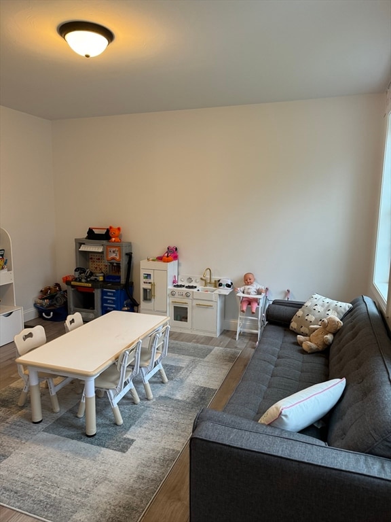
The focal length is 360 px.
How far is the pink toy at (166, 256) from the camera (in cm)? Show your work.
Edge pixels: (155, 257), (178, 257)
Actual size ≈ 30.1 cm
Size in the image = 178 - 155 = 23 px
Depth = focal length × actual size / size in the image = 360 × 30.1 / 23 = 471.1 cm
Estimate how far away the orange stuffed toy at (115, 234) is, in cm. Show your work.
Edge pixels: (112, 225), (112, 242)
Actual size ≈ 22.8 cm
Size in the image = 242 - 225 = 17 px
Depth = focal length × actual size / size in the image = 360 × 22.8 / 17 = 482.8 cm
